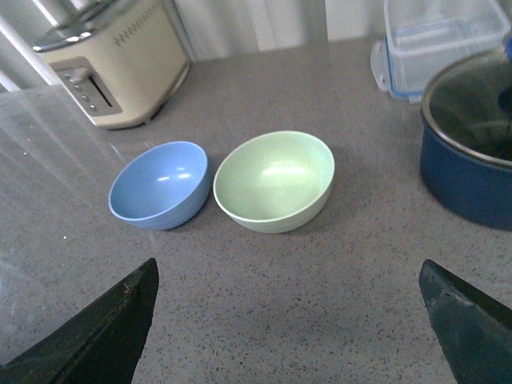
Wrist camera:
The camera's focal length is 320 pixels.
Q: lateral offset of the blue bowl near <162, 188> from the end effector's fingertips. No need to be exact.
left by 14 cm
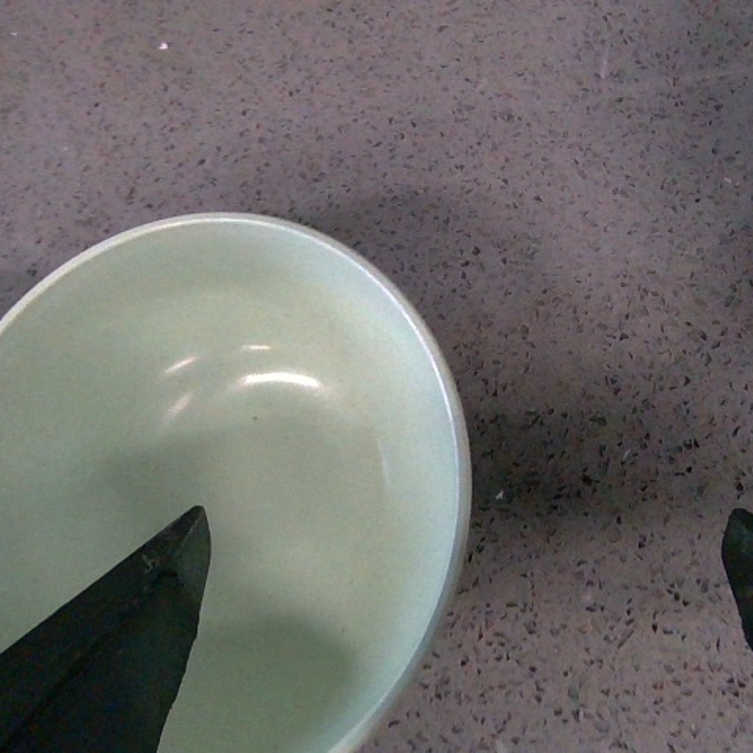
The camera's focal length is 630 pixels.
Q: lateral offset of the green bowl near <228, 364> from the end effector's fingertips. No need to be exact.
left by 6 cm
